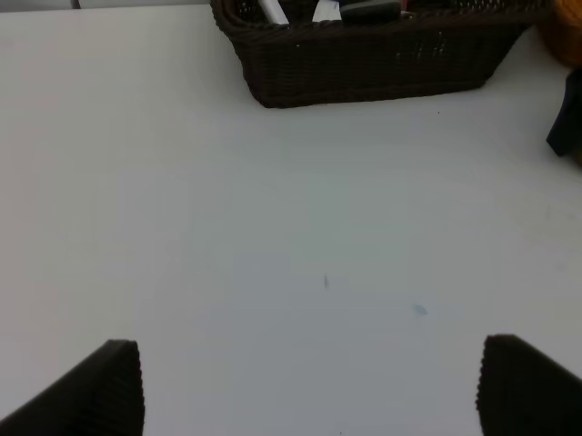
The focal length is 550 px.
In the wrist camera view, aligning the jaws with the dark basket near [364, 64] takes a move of 1.9in to the right and 0.9in up.
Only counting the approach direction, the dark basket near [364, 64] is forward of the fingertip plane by 12.8in.
